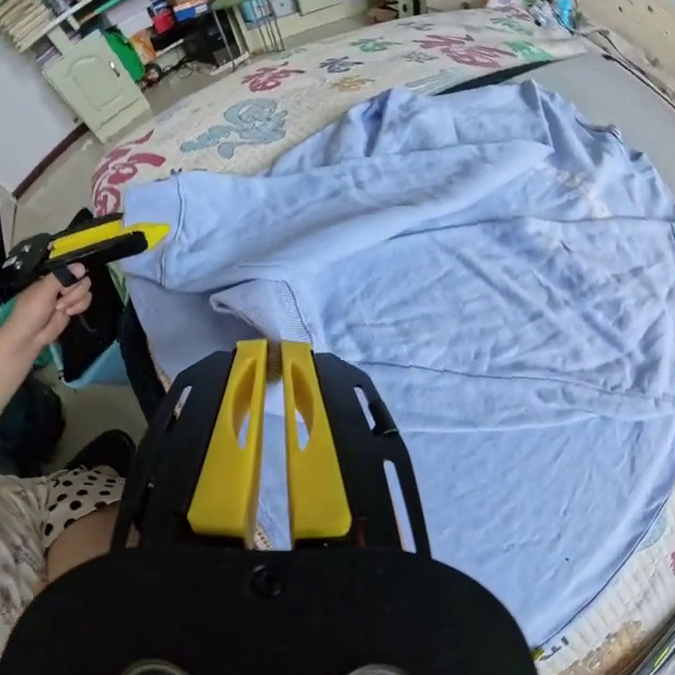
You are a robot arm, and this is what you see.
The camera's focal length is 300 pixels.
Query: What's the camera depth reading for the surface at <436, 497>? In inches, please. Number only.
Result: 13.8
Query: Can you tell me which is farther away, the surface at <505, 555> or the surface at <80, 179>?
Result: surface at <80, 179>
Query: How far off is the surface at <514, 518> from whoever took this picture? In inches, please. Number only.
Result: 13.3
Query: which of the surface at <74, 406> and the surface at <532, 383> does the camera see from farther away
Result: surface at <74, 406>
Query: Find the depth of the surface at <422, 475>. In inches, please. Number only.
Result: 14.1
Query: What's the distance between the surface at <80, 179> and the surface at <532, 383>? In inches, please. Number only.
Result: 143.0
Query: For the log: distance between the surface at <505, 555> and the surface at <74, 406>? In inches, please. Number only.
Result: 78.5
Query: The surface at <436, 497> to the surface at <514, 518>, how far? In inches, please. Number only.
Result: 5.0
